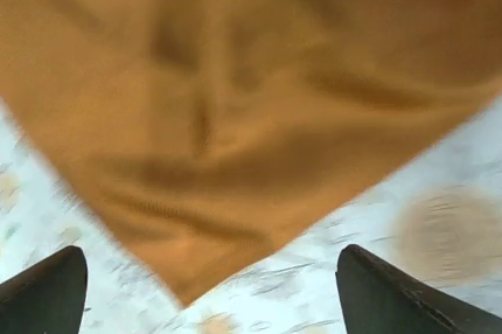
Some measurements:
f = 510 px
The fabric at (231, 55) within 4 cm of the fingers' ends? True or false?
False
